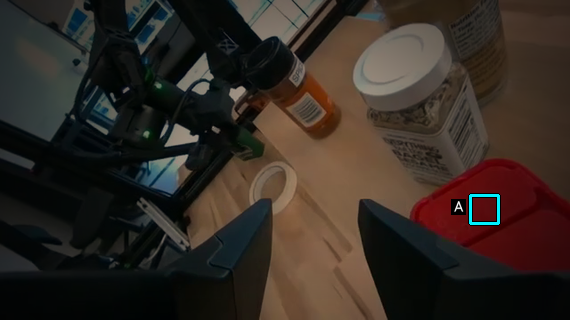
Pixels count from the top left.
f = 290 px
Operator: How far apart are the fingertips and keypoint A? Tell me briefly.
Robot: The gap from the gripper tips to keypoint A is around 6.2 cm.
